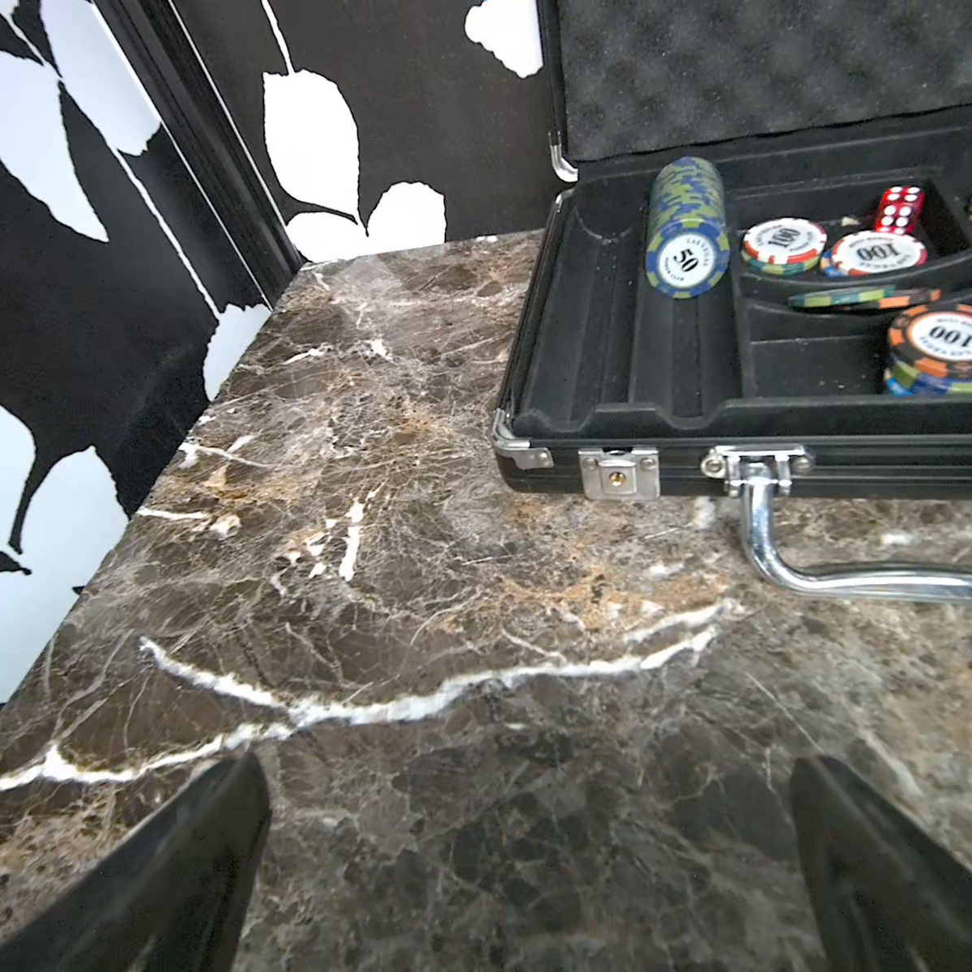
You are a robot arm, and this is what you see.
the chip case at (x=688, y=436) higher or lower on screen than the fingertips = higher
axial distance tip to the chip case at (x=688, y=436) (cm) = 11.1
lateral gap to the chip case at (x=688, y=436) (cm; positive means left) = -5.6
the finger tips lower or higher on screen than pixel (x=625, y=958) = higher
